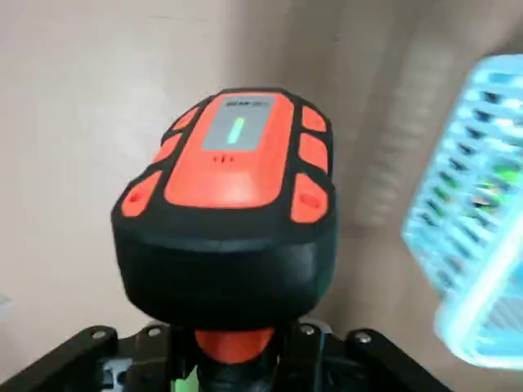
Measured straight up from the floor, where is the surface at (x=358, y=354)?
It's 31 centimeters up.

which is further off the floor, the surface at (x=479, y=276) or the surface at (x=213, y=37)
The surface at (x=479, y=276) is higher.

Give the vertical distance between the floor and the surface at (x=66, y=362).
It's 31 centimeters up.

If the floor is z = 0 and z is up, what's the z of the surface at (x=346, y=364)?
It's 31 centimeters up.

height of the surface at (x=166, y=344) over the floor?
It's 30 centimeters up.

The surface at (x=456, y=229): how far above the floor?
It's 11 centimeters up.

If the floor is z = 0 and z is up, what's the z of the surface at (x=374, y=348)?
It's 31 centimeters up.

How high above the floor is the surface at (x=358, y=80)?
It's 0 centimeters up.

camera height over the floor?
It's 37 centimeters up.

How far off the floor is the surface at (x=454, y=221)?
It's 10 centimeters up.

